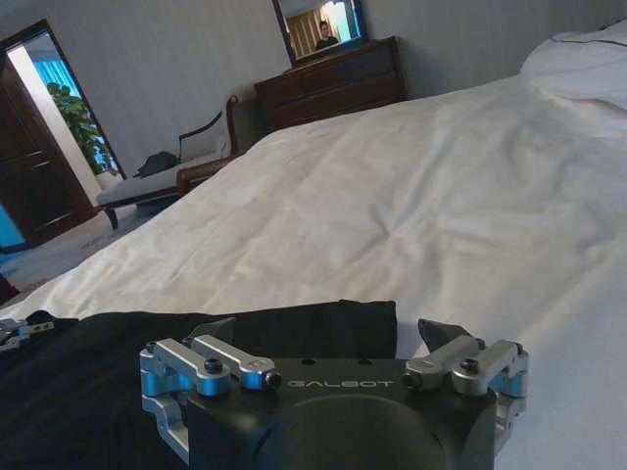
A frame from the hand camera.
(1) For this image, is the spot at (602, 404) less than 5 in away from the camera?
[A] Yes
[B] No
Solution: B
(2) For this image, is the spot at (392, 99) less than 54 in away from the camera?
[A] Yes
[B] No
Solution: B
(3) For this image, is the spot at (90, 387) less than 6.4 in away from the camera?
[A] No
[B] Yes
Solution: A
